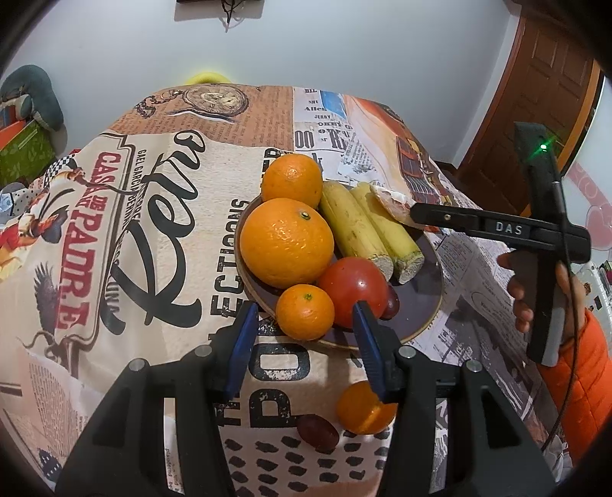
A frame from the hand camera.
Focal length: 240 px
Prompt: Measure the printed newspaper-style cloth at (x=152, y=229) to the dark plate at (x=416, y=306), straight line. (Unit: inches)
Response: 10 in

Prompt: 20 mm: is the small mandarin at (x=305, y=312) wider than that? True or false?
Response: True

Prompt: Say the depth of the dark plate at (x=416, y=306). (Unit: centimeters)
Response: 18 cm

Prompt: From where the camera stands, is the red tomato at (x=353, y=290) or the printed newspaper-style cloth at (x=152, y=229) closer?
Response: The red tomato

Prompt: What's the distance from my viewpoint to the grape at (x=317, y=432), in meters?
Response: 0.10 m

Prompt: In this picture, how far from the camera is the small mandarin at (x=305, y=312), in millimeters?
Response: 124 mm

